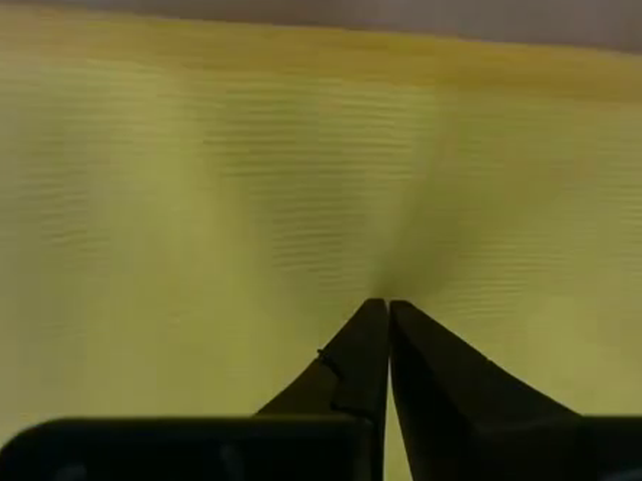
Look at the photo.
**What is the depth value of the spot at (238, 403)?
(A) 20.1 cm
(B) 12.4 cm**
B

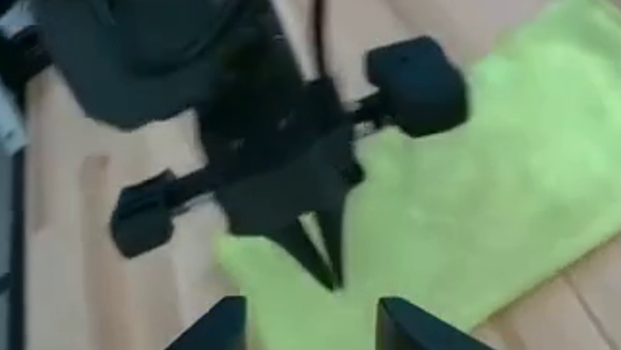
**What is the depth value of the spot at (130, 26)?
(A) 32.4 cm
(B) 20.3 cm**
B

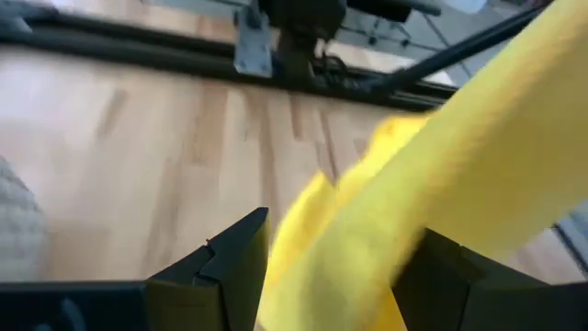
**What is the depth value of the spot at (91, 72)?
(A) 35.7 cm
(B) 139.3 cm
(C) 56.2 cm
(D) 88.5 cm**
A

